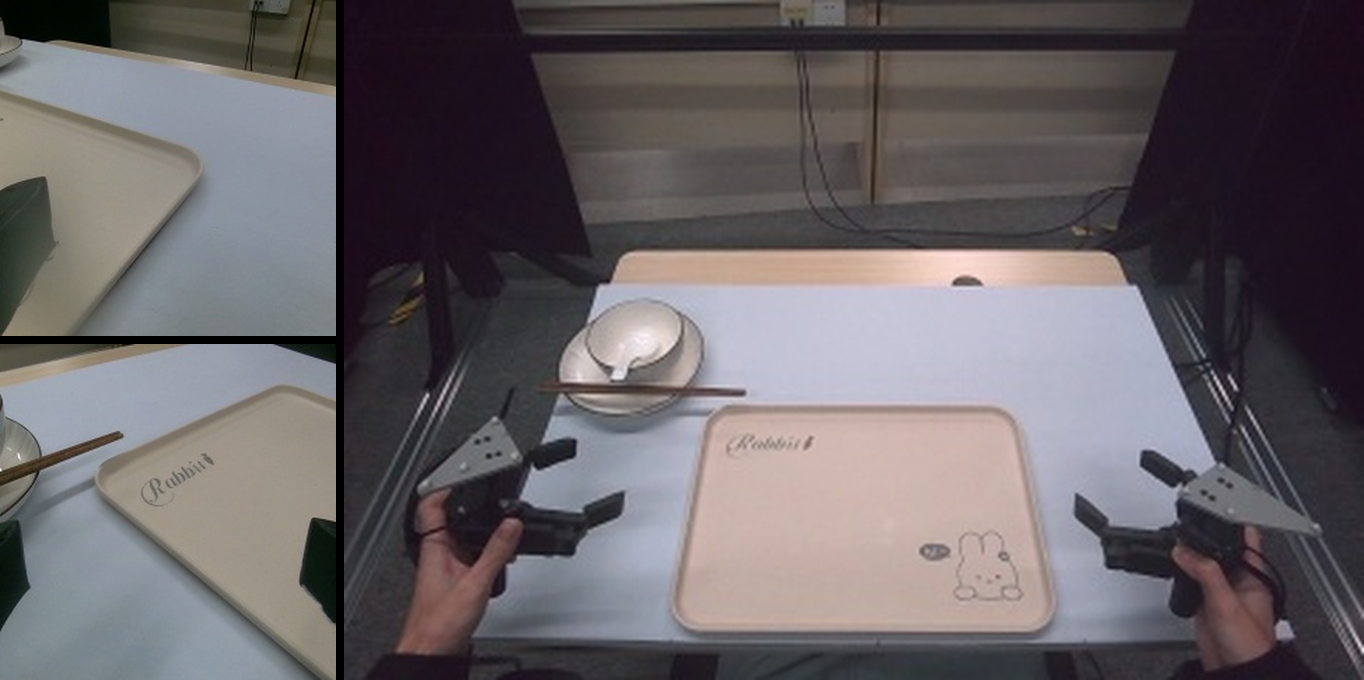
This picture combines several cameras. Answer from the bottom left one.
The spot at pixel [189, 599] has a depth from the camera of 203 millimeters.
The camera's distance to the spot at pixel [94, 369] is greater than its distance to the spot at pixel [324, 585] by 355 millimeters.
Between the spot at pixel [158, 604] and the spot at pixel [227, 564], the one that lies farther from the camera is the spot at pixel [227, 564].
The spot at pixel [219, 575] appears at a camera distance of 219 millimeters.
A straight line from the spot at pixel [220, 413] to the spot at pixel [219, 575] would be 232 millimeters long.
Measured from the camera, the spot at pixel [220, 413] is 380 millimeters away.
